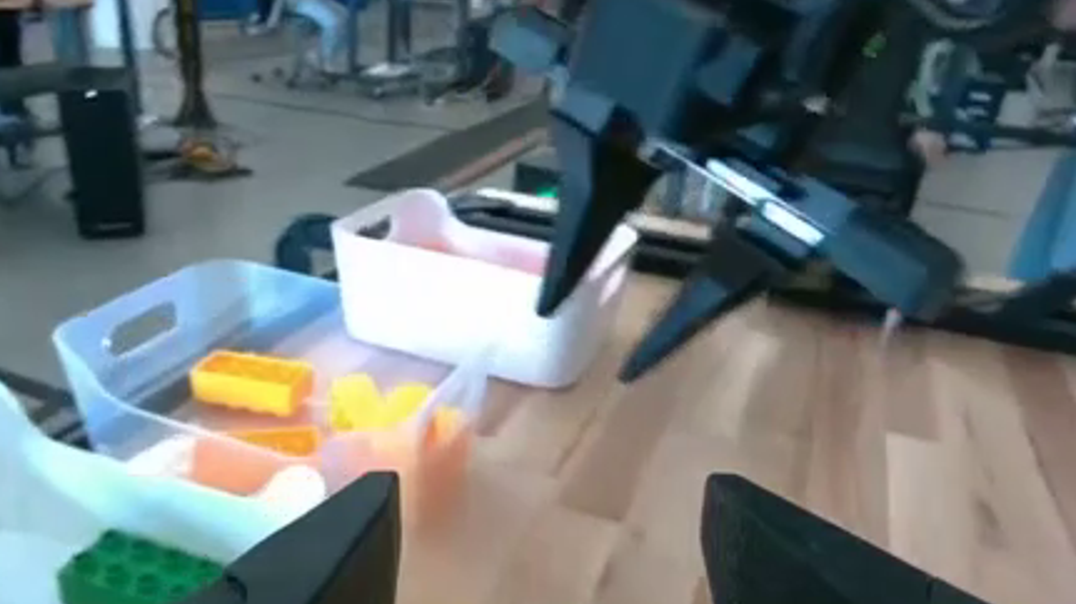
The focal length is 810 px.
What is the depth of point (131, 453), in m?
0.406
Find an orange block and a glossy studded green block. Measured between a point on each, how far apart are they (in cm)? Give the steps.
Orange block: at (240, 380), depth ≈ 48.2 cm
Glossy studded green block: at (128, 577), depth ≈ 33.4 cm
Difference in the image plane ≈ 8.1 cm
Depth difference = 48.2 − 33.4 = 14.8 cm
Straight-line distance = √(difference in the image plane² + depth difference²) = √(8.1² + 14.8²) = 16.9 cm
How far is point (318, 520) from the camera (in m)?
0.088
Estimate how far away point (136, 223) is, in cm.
336.6
